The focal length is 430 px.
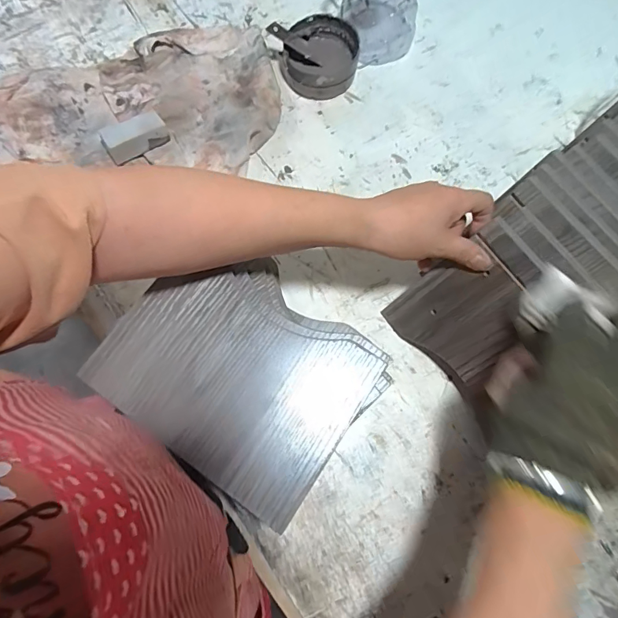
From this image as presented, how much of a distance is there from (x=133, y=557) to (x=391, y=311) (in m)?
0.332

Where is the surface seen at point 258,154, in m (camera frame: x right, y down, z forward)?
(-0.062, -0.188, 0.507)

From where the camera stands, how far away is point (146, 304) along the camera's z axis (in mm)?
343

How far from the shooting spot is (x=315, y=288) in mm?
466

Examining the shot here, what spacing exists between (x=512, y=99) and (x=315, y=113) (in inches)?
10.07

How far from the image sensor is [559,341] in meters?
0.330

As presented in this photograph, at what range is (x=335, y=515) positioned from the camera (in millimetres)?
411

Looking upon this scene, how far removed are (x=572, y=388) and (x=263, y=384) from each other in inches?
8.19

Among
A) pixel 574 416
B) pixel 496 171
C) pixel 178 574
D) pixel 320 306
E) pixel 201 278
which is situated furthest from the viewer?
pixel 496 171

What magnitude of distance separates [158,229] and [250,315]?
107 millimetres

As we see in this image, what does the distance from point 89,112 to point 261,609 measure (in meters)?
0.580

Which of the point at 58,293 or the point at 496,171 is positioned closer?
the point at 58,293

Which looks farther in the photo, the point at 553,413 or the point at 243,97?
the point at 243,97

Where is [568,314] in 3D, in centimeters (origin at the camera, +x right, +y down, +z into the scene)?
(19.3, 0.3, 32.6)

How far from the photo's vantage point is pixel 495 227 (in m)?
0.361

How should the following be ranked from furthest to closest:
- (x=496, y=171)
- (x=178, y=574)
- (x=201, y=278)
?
1. (x=496, y=171)
2. (x=201, y=278)
3. (x=178, y=574)

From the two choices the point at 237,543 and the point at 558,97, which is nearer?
the point at 237,543

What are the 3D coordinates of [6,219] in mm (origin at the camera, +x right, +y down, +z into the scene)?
(-147, -43, 200)

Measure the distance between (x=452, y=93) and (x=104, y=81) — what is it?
16.96 inches

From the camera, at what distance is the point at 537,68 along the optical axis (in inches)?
22.19

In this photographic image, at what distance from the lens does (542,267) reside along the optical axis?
340 mm

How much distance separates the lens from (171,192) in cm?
26.1

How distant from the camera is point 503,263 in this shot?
1.203 feet
